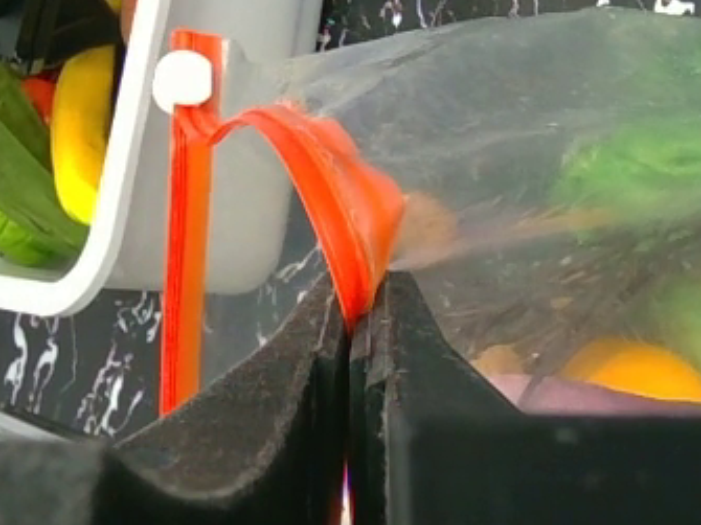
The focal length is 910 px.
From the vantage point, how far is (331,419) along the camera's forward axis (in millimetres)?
117

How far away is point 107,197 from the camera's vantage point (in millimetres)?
419

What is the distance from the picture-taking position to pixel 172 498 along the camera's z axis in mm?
46

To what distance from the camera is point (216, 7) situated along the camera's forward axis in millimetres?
460

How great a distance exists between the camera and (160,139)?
438mm

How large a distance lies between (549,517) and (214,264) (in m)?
0.480

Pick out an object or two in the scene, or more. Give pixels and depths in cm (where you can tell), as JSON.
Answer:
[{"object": "red-orange zipper", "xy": [187, 241]}, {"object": "white slider", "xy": [187, 76], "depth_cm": 23.1}]

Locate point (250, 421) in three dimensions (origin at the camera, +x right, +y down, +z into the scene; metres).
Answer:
(-0.009, 0.015, 0.089)

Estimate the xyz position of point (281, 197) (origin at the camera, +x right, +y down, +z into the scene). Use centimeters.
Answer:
(-3.9, -3.8, 52.5)

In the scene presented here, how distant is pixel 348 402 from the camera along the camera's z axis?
122 millimetres

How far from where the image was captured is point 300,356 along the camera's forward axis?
0.355 feet

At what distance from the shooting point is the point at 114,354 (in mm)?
640
